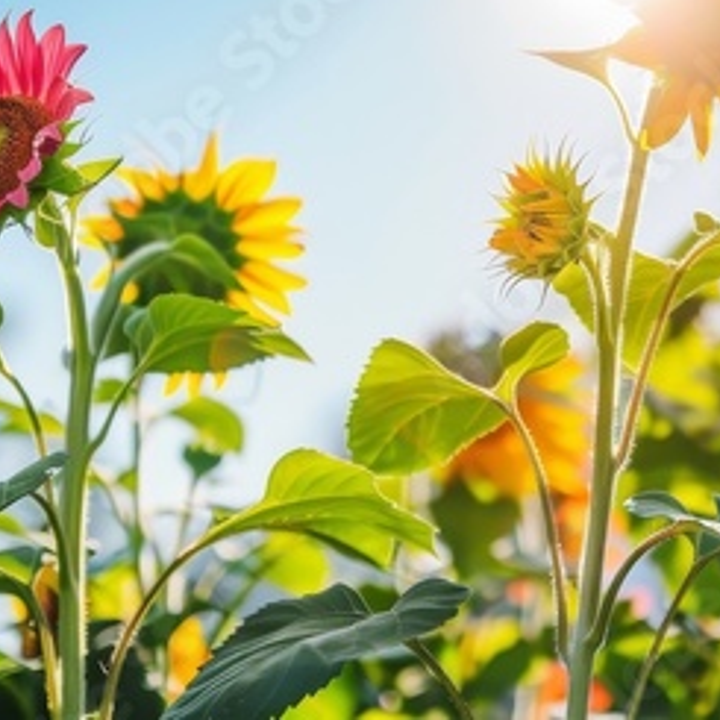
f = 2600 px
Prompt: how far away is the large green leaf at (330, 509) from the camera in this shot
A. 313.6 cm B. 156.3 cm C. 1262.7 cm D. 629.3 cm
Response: B. 156.3 cm

